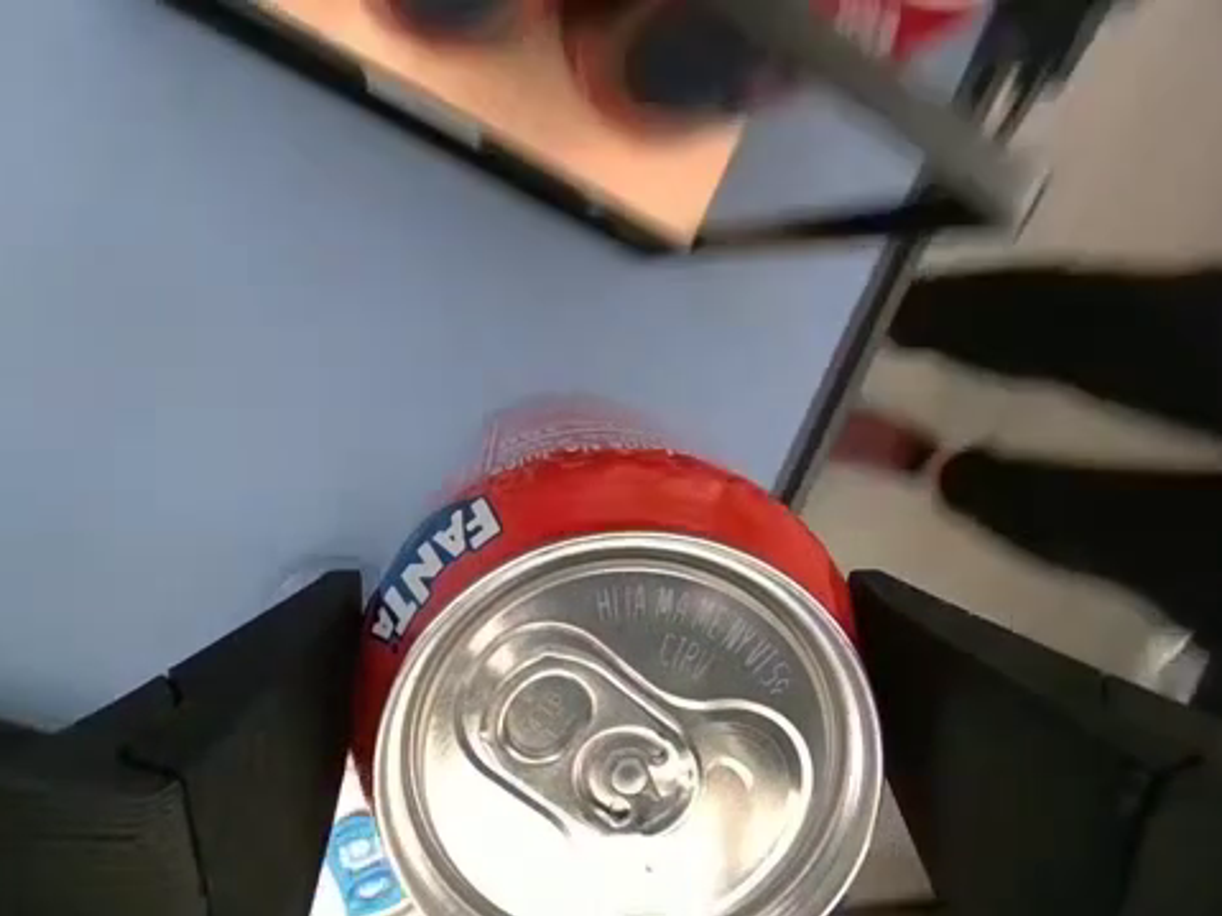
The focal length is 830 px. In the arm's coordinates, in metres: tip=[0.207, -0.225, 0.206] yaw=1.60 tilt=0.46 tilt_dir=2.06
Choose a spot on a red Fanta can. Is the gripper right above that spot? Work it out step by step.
Red Fanta can: pixel (613, 702)
Spot straight below the gripper: (606, 612)
Offset right in the picture ≈ -0.006 m
Offset up in the picture ≈ -0.006 m
Picture right, in the arm's axes = (cos(yaw), sin(yaw)) = (cos(1.60), sin(1.60)) = (-0.029, 1.000)
Picture up, in the arm's axes = (-sin(yaw), cos(yaw)) = (-1.000, -0.029)
Move = offset right × picture right + offset up × picture up = -0.006 × (-0.029, 1.000) + (-0.006) × (-1.000, -0.029) = (0.006, -0.006) m
Target = tip + move = (0.207, -0.225) + (0.006, -0.006) = (0.213, -0.231) m
Length of the move = √(0.006² + (-0.006)²) = 0.008 m
Lined up (within 0.02 m)? 0.008 < 0.02, so yes
